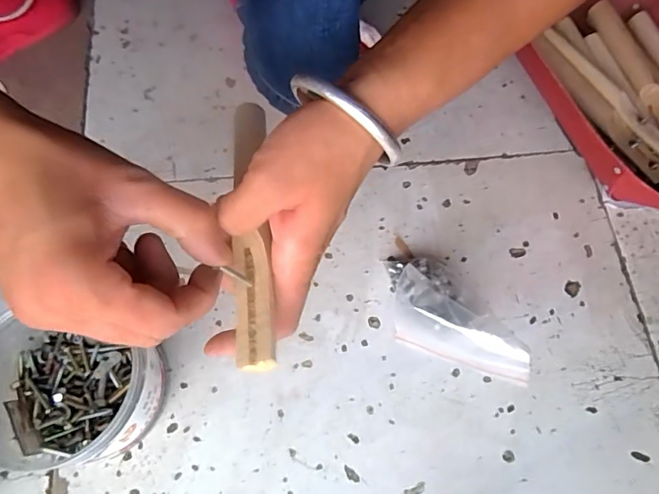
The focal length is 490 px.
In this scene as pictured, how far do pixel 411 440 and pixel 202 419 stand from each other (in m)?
0.17

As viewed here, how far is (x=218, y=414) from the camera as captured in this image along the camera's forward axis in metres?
0.40

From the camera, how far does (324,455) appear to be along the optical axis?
0.39 m

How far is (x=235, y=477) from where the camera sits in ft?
1.25

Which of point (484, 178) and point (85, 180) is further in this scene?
point (484, 178)

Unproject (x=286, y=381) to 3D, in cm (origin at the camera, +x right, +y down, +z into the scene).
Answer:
(-3.5, 11.1, 40.7)

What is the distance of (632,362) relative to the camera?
420 mm

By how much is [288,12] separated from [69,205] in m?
0.16

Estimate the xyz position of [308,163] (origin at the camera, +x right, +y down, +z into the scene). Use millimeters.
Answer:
(-9, -37, 214)

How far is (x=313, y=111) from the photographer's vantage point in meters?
0.22

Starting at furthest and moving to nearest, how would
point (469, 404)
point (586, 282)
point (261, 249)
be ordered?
point (586, 282), point (469, 404), point (261, 249)

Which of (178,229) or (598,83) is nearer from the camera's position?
(178,229)

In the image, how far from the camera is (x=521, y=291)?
1.432ft

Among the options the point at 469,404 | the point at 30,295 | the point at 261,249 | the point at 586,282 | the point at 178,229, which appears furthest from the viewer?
the point at 586,282

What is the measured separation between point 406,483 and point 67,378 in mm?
276

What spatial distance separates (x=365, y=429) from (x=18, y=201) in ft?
0.99

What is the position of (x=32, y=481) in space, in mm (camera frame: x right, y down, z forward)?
(-224, 177, 377)

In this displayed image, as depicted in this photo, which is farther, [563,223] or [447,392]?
[563,223]

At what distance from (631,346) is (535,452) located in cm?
13.3

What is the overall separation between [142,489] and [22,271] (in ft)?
0.86

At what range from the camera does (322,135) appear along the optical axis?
21.5cm

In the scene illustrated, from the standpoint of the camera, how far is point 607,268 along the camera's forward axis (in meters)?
0.46

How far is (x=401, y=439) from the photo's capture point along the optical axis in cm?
39.4
